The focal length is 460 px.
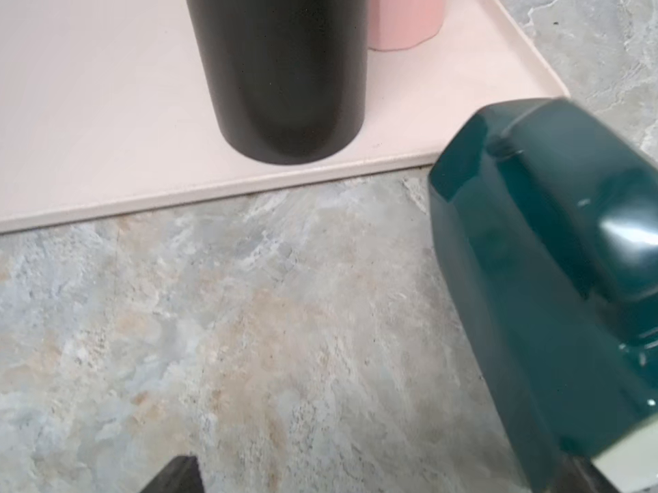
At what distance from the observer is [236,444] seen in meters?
0.17

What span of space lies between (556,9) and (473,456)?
12.50 inches

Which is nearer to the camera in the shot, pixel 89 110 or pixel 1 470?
pixel 1 470

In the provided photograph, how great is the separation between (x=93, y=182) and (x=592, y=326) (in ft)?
0.73

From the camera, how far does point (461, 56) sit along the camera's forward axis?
287mm

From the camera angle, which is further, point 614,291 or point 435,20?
point 435,20

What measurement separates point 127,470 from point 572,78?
12.02 inches

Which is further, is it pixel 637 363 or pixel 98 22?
pixel 98 22

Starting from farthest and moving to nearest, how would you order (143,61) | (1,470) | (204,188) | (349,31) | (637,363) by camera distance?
(143,61) > (204,188) > (349,31) > (1,470) > (637,363)

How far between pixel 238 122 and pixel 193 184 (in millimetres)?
36

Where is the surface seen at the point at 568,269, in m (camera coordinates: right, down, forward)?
(0.059, 0.005, 0.107)

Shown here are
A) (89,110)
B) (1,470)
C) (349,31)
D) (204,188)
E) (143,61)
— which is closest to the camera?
(1,470)

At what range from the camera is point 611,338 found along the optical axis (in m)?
0.10

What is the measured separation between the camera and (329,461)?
0.16m

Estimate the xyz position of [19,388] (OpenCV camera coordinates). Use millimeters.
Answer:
(-110, 47, 183)

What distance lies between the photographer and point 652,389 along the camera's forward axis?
0.305 feet

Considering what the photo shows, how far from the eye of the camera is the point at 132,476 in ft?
0.54

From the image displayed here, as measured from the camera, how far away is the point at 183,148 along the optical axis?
24.6cm

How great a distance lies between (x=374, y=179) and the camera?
23.3cm

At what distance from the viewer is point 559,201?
0.11 m

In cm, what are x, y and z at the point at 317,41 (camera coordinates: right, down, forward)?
(-0.4, -7.9, 18.7)

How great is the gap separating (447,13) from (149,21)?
0.681ft

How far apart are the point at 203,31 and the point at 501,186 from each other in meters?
0.14
